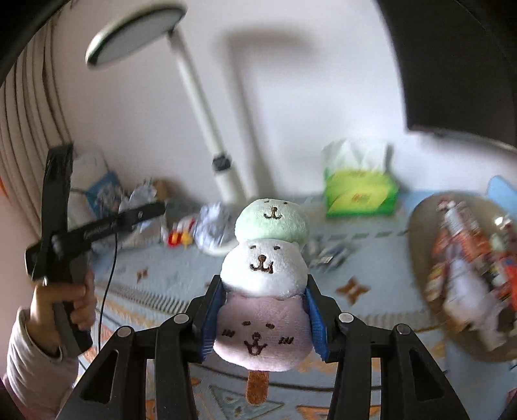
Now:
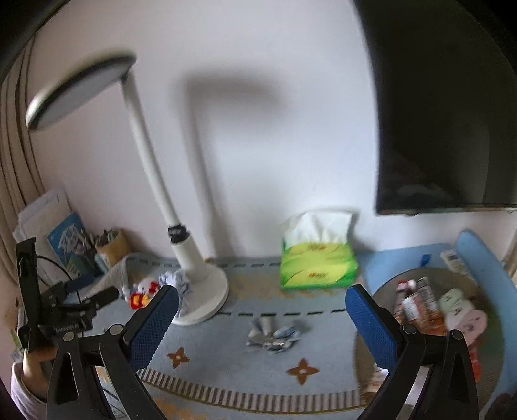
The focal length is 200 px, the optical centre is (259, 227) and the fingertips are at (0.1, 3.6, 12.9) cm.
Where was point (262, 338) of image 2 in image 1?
[309, 257]
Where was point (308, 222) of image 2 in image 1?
[348, 150]
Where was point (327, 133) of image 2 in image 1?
[356, 72]
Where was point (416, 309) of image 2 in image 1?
[461, 220]
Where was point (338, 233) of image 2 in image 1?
[376, 162]
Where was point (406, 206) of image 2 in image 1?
[433, 125]
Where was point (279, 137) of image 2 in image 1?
[315, 77]
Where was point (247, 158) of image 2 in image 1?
[286, 98]
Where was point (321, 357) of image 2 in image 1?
[372, 276]
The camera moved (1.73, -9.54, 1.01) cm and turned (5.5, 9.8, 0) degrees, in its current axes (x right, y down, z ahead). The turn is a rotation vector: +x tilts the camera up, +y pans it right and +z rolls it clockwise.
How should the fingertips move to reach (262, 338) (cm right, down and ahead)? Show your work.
Match in image 1: (309, 257)
Lens distortion: too large to triangulate
Depth by eye ≈ 26.1 cm
Right of the camera ≈ 0.4 cm
Down from the camera ≈ 16.2 cm
Offset = (right, down, depth) - fingertips = (0.4, 16.2, 26.1) - (0.1, 3.6, 12.9) = (0.3, 12.6, 13.2) cm
Would the fingertips close on that exact spot? no
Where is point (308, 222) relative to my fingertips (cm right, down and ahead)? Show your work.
Match in image 1: (348, 150)
Lens distortion: too large to triangulate
Depth by eye ≈ 34.3 cm
Right of the camera = (x - centre x) * depth / focal length = (308 - 259) * 34.3 / 200 = 8.4 cm
Down from the camera = (y - centre y) * depth / focal length = (222 - 227) * 34.3 / 200 = -0.9 cm
Offset = (right, down, depth) - fingertips = (8.4, -0.9, 34.3) - (0.1, 3.6, 12.9) = (8.3, -4.5, 21.4) cm
Would the fingertips close on that exact spot? no
